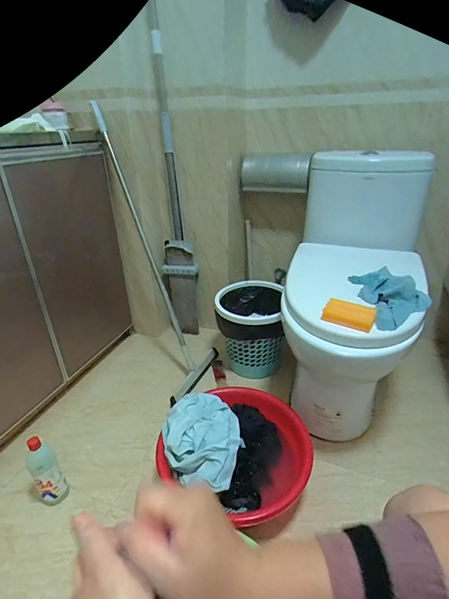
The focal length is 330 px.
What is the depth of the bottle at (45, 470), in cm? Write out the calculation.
Edges: (30, 437), (59, 502)
Physical span: about 16.8 cm
Span in pixels = sqrt((59 - 30)^2 + (502 - 437)^2) = 71 px
Distance = focal length * physical span / span in pixels = 330 * 16.8 / 71 = 78.1 cm
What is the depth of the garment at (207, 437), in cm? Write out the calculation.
Edges: (213, 394), (213, 492)
Physical span: about 23.6 cm
Span in pixels = 492 - 394 = 98 px
Distance = focal length * physical span / span in pixels = 330 * 23.6 / 98 = 79.5 cm
